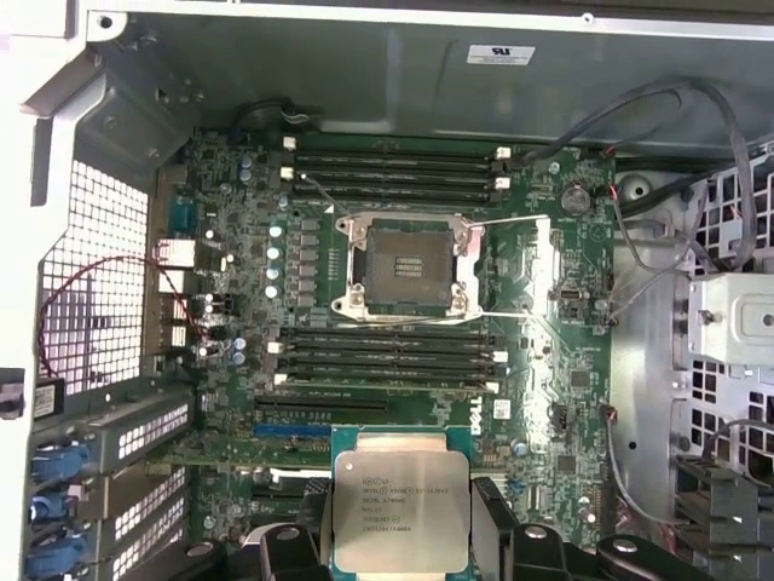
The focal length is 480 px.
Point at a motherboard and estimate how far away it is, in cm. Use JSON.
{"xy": [396, 281], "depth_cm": 32.9}
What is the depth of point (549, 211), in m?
0.335
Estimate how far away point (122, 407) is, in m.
0.256
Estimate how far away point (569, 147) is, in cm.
33.8
